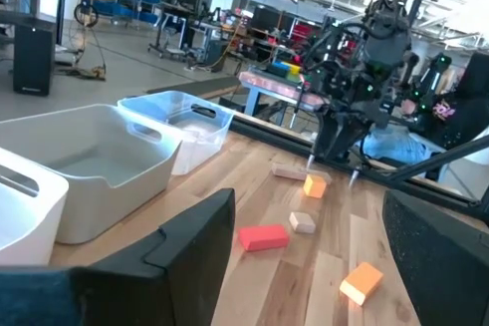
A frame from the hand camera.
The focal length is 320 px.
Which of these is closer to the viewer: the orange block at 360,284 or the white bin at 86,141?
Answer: The closer one is the orange block.
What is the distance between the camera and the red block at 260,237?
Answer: Estimated at 39.1 centimeters.
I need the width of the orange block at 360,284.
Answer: Probably around 3.0 centimeters.
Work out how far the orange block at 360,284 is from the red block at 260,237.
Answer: Looks like 12.7 centimeters.
